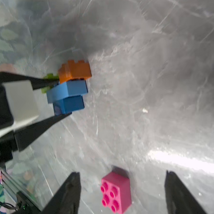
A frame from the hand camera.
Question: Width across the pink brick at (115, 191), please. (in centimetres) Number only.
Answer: 3.5

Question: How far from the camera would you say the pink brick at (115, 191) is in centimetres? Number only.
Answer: 18.7

